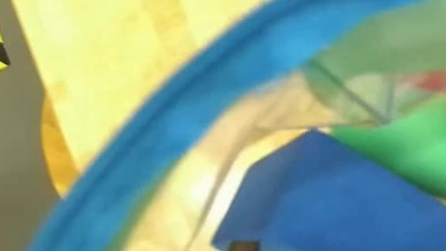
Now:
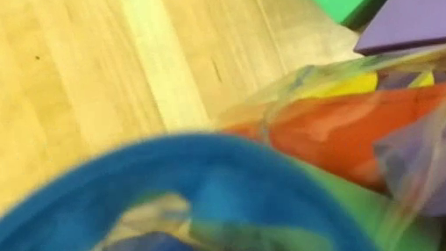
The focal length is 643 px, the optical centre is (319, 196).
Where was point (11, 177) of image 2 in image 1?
[127, 84]
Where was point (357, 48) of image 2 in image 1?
out of view
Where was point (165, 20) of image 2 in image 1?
out of view
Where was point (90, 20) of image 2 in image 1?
out of view
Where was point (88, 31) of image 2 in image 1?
out of view
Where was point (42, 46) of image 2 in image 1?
out of view
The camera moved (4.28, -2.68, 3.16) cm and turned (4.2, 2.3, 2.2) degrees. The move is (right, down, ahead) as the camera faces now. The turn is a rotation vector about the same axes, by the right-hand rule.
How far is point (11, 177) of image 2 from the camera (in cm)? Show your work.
In image 1: (127, 84)
Lens distortion: small
Without the rotation = (127, 84) rotated by (-4.2, -2.3, -2.2) degrees = (97, 139)
Parallax in x = 97 - 11 = 86 px
Pixels from centre = 97 - 319 = -222 px
Depth = (focal length * move right - pixels from centre * move ahead) / parallax = (643 * 4.28 - (-222) * 3.16) / 86 = (2752.04 - (-701.52)) / 86 = 3453.56 / 86 = 40.2 cm
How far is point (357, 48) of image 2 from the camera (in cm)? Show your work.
In image 1: out of view, so can't triangulate
Estimated depth ≈ 29.8 cm
